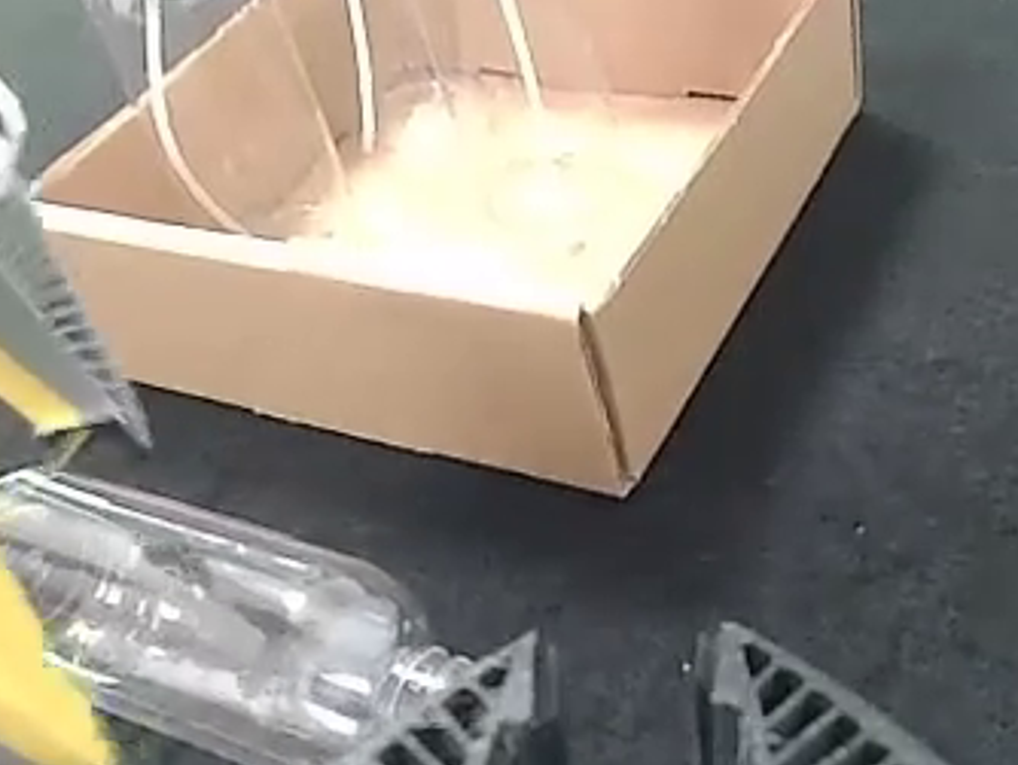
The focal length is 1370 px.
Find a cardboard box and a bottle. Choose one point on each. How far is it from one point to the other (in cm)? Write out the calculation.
Cardboard box: pixel (537, 358), depth ~ 25.3 cm
Bottle: pixel (260, 647), depth ~ 24.9 cm
Difference in the image plane ~ 7.3 cm
Depth difference = 25.3 - 24.9 = 0.4 cm
Distance = sqrt(difference in the image plane**2 + depth difference**2) = sqrt(7.3**2 + 0.4**2) = 7.3 cm
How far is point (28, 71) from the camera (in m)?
0.445
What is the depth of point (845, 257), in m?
0.316
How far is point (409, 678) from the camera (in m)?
0.244
